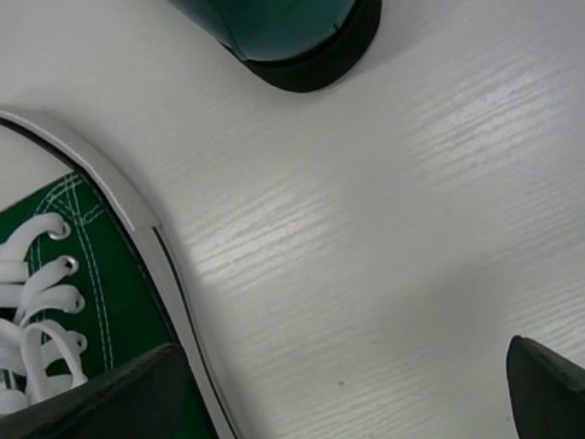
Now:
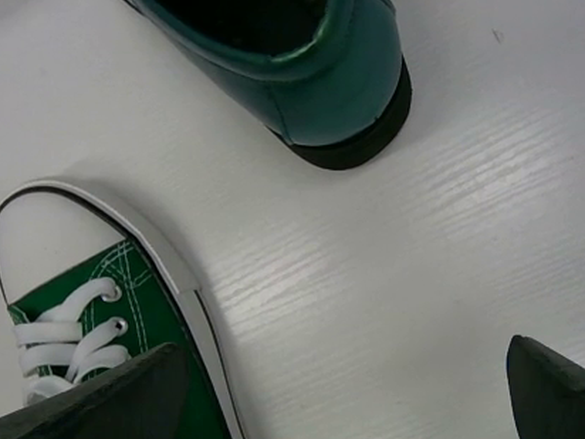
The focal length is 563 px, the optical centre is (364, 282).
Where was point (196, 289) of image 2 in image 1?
[155, 226]
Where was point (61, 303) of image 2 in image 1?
[5, 241]
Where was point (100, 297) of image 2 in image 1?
[46, 234]
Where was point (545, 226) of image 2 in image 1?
[529, 150]
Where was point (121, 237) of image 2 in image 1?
[68, 170]
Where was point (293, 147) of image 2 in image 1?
[247, 63]
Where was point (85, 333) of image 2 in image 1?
[32, 272]
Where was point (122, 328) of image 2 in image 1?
[73, 268]
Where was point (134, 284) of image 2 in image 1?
[84, 221]
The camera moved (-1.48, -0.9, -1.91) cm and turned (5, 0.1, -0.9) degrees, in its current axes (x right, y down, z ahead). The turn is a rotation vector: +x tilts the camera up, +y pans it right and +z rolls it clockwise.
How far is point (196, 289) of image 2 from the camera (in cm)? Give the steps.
In image 1: (155, 226)
Lens distortion: small
Without the rotation = (155, 226) rotated by (-5, -0.1, 0.9) degrees = (155, 272)
Parallax in x = 155 - 196 = -41 px
Pixels from centre = 155 - 364 = -209 px
Depth = (focal length × move right - pixels from centre × move ahead) / parallax = (563 × (-1.48) - (-209) × (-1.91)) / (-41) = (-833.24 - 399.19) / (-41) = -1232.43 / (-41) = 30.1 cm
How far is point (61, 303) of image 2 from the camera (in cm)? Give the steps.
In image 1: (5, 241)
Lens distortion: small
Without the rotation = (5, 241) rotated by (-5, -0.1, 0.9) degrees = (5, 285)
Parallax in x = 5 - 61 = -56 px
Pixels from centre = 5 - 364 = -359 px
Depth = (focal length × move right - pixels from centre × move ahead) / parallax = (563 × (-1.48) - (-359) × (-1.91)) / (-56) = (-833.24 - 685.69) / (-56) = -1518.93 / (-56) = 27.1 cm
